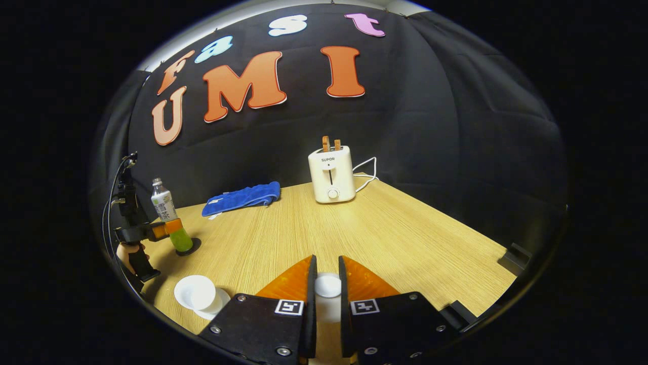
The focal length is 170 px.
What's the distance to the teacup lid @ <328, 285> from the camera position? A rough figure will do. 0.10m
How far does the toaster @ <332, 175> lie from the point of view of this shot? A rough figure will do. 0.46m
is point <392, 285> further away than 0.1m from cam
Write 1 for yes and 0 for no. 1
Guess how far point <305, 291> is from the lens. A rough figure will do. 0.09m
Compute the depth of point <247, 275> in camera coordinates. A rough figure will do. 0.22m
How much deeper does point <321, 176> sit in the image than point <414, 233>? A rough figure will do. 0.20m
